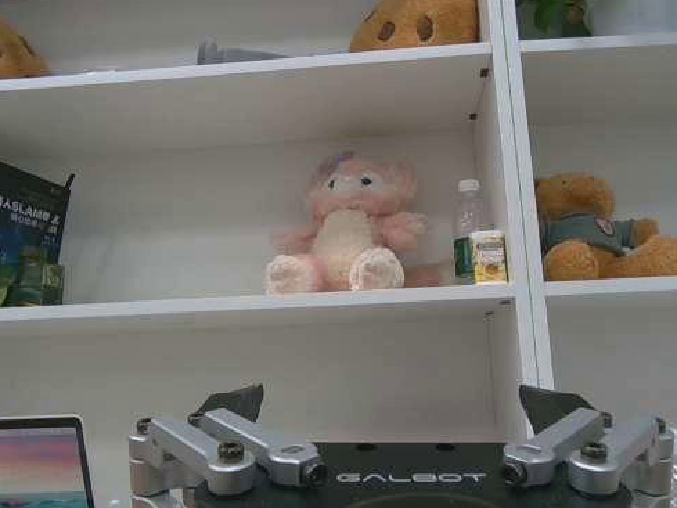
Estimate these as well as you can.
pixel column 44, row 445 depth from viewpoint (centimeters) ... 59.7
pixel column 352, row 393 camera distance (centimeters) ... 91.1
farther one between pixel column 670, row 31 and pixel column 558, row 118 ... pixel column 558, row 118
